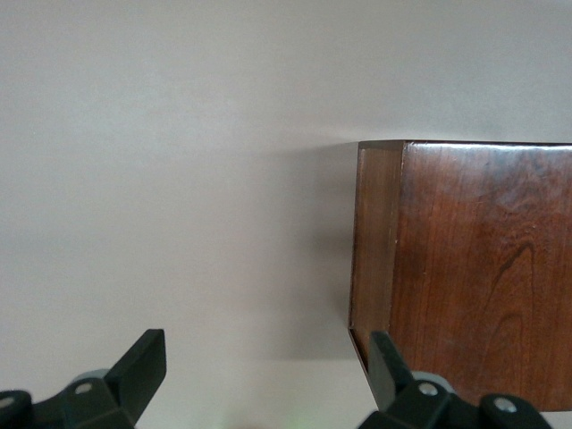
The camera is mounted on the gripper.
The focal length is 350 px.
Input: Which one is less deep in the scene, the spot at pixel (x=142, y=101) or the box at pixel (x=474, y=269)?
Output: The box at pixel (x=474, y=269).
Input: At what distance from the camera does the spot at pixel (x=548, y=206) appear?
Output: Looks like 39.4 centimetres.
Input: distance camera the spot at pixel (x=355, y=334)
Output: The camera is 59.9 centimetres from the spot at pixel (x=355, y=334).
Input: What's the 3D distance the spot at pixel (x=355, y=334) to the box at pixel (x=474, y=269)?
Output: 26.0 centimetres
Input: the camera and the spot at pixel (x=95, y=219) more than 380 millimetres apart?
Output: yep
